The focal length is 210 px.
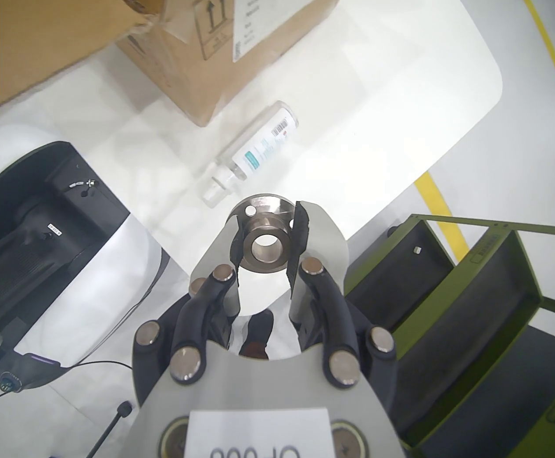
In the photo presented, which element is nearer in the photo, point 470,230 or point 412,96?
point 412,96

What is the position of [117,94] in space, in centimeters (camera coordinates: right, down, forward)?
(-19.3, -16.1, 22.9)

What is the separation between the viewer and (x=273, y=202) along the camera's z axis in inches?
5.03

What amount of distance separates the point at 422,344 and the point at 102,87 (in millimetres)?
858

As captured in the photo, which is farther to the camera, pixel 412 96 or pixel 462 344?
pixel 462 344

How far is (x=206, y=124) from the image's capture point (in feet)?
0.819

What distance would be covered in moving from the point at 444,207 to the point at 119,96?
1383 mm

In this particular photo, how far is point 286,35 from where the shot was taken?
219 millimetres

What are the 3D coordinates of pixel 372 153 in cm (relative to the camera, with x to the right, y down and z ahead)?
(13.4, -10.8, 29.9)

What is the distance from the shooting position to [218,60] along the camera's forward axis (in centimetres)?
16.0

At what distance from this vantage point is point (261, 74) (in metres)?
0.259

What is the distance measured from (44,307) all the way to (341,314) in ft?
2.428

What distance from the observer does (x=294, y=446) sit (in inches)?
1.74

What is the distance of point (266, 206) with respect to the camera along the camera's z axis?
12.8 centimetres

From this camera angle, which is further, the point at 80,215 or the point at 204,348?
the point at 80,215

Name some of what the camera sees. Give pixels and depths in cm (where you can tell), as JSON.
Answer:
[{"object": "green rack", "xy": [480, 269], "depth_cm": 56.6}, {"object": "metal flanged ring", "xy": [262, 248]}]

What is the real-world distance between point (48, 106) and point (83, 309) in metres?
0.506

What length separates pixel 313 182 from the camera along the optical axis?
290mm
